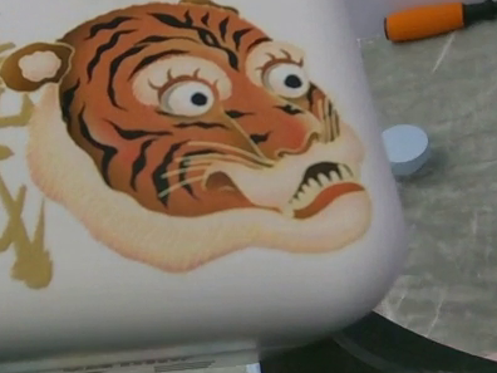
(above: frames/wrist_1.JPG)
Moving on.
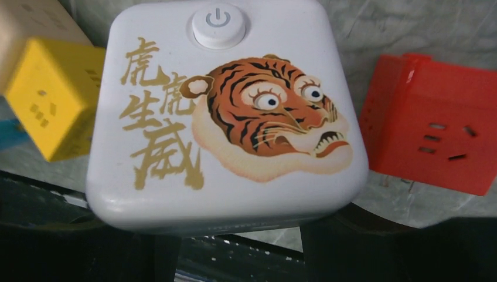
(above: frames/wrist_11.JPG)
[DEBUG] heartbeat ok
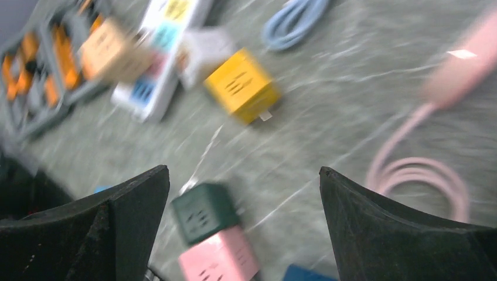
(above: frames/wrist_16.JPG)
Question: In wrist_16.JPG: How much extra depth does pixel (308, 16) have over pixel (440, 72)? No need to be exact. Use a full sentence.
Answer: How much farther pixel (308, 16) is than pixel (440, 72) from the camera: 0.10 m.

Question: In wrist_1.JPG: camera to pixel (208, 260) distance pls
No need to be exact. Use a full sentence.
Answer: Along the camera's viewing axis, pixel (208, 260) is 0.06 m out.

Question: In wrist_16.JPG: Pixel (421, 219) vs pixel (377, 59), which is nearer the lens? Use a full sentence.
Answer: Between pixel (421, 219) and pixel (377, 59), the one more in the foreground is pixel (421, 219).

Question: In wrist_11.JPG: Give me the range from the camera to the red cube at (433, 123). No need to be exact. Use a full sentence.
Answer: The depth of the red cube at (433, 123) is 0.12 m.

